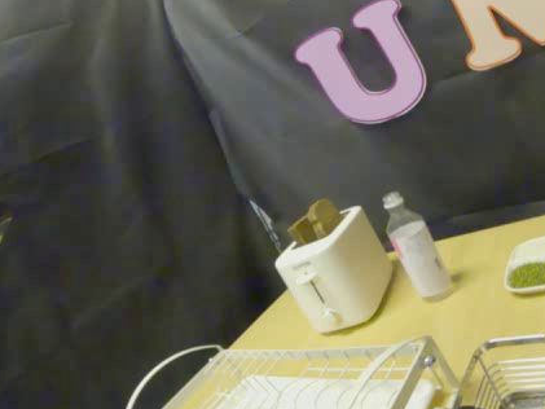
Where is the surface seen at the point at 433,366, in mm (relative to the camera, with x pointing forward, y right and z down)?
(391, 158, 196)

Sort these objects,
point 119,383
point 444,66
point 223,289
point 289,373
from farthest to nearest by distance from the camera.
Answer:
point 223,289 → point 119,383 → point 444,66 → point 289,373

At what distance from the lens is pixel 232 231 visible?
124.1 centimetres

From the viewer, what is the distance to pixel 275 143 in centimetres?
120.2

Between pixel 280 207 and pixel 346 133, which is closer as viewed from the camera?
pixel 346 133

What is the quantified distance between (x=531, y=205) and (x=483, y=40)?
17.28 inches

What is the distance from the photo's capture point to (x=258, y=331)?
0.925 metres

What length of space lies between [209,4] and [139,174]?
605 mm

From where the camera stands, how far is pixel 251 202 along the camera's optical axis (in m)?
1.308

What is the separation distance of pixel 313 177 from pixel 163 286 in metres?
0.521

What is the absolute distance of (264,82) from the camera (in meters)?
1.151

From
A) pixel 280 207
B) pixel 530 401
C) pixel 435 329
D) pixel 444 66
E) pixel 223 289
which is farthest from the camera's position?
pixel 280 207

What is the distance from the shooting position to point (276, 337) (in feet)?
2.773

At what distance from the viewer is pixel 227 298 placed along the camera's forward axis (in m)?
1.157

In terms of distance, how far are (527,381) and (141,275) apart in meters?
0.943

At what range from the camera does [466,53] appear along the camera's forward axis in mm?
786

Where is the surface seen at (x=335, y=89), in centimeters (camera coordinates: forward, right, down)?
(102.7, 13.8, -32.6)

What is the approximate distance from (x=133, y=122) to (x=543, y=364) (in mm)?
1165

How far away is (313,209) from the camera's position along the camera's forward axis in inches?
30.26

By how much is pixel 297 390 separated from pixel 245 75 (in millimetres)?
953

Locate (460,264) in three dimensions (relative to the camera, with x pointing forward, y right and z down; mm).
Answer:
(702, 335, 124)

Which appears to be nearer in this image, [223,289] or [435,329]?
[435,329]

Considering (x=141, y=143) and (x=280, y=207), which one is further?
(x=280, y=207)
